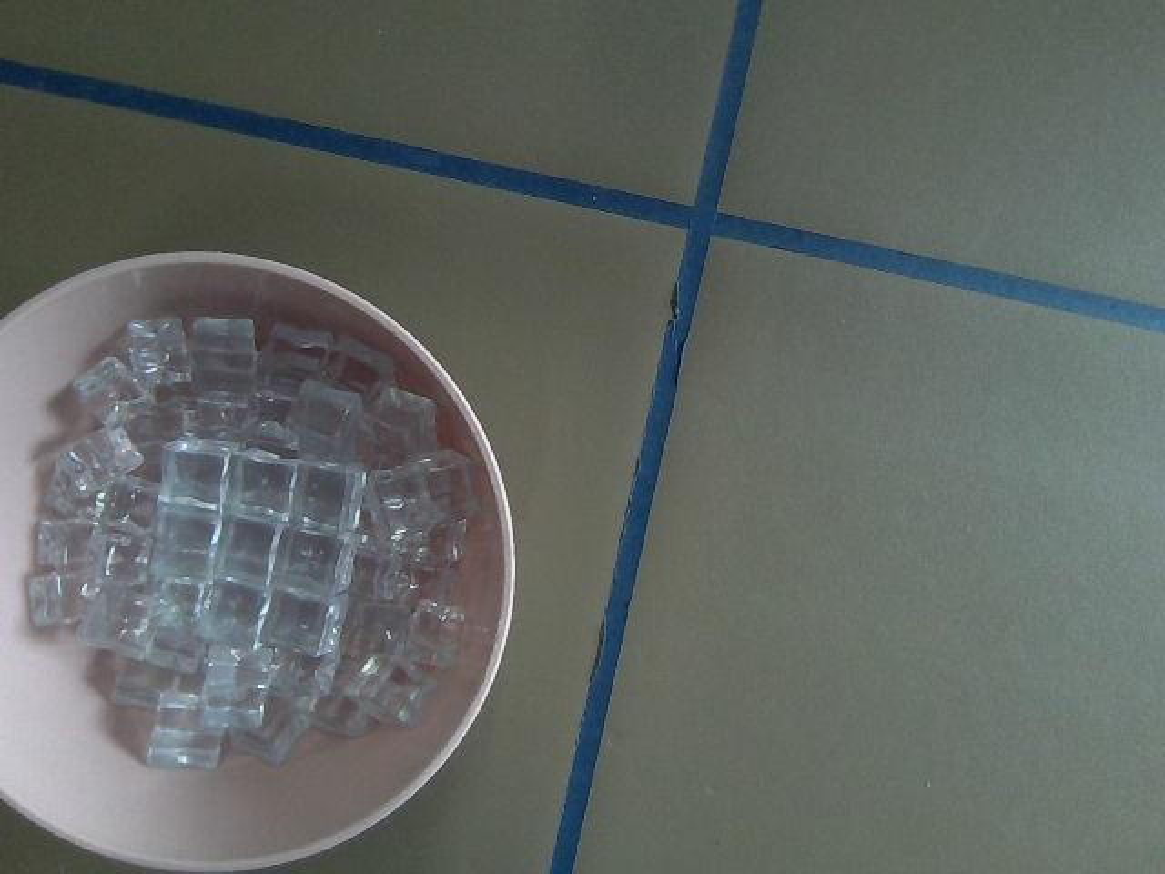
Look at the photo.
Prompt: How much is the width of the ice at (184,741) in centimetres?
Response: 2.5

